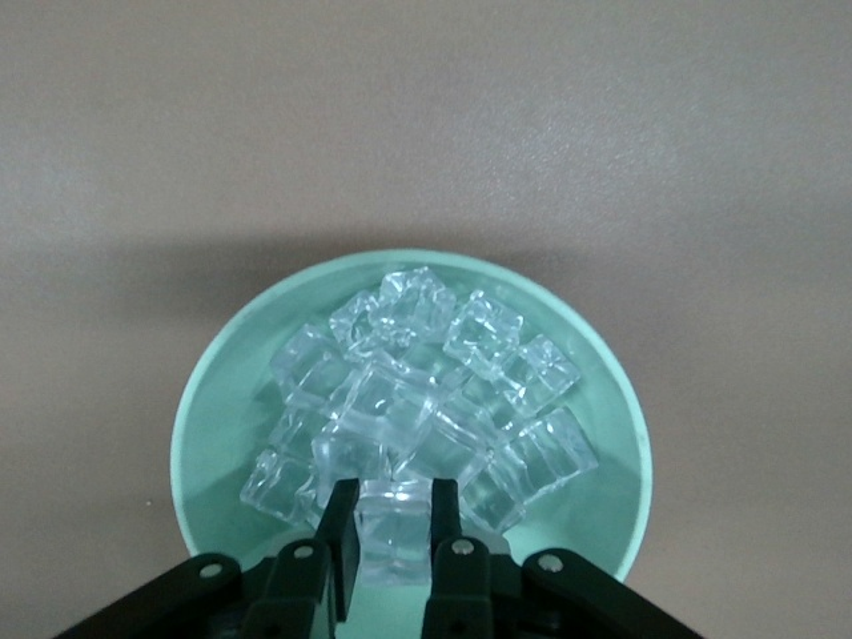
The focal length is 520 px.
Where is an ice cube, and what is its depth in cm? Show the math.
Pixel: (537, 376)
Edges: (514, 354), (556, 398)
Size in pixels = sqrt((556 - 514)**2 + (398 - 354)**2) = 61 px
Real size ~ 1.9 cm
Distance from the camera = focal length * real size / size in pixels = 520 * 1.9 / 61 = 16.2 cm
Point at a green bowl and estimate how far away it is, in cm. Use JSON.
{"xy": [595, 518], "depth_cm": 15.5}
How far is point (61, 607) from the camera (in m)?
0.218
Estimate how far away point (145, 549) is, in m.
0.211
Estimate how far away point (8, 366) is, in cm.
19.7
